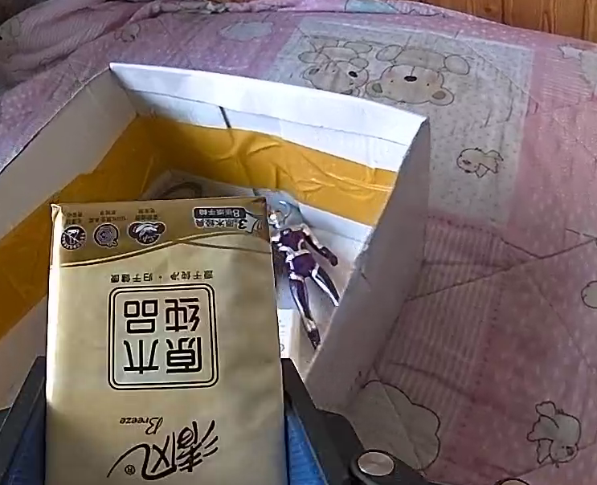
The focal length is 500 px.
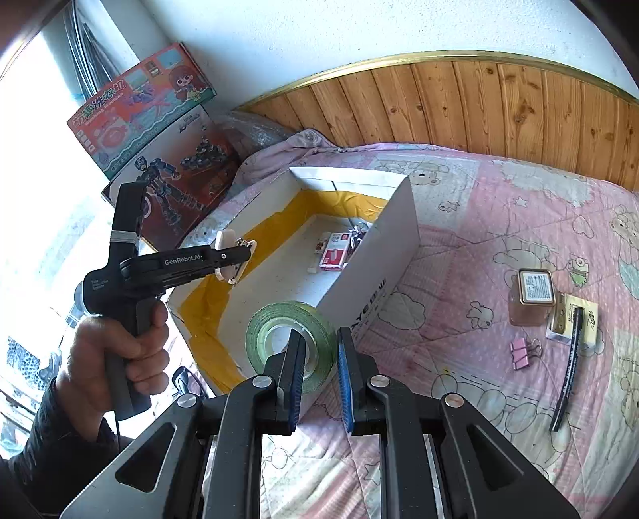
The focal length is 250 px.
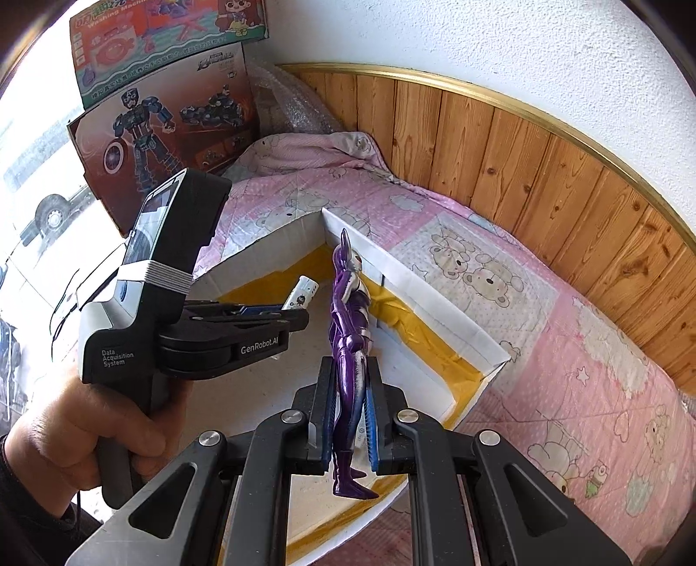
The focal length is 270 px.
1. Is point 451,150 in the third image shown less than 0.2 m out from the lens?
No
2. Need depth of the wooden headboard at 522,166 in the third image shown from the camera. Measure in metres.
~0.309 m
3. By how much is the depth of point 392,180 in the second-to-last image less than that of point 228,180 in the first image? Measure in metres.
0.082 m
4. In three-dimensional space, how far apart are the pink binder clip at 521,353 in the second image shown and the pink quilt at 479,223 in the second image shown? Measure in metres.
~0.208 m
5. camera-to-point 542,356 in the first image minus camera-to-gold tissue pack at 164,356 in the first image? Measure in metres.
~0.171 m
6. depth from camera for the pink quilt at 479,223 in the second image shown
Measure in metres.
~0.316 m
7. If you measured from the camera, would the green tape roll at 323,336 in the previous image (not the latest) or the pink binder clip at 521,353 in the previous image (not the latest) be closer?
The green tape roll
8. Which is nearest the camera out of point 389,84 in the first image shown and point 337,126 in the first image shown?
Point 337,126 in the first image shown
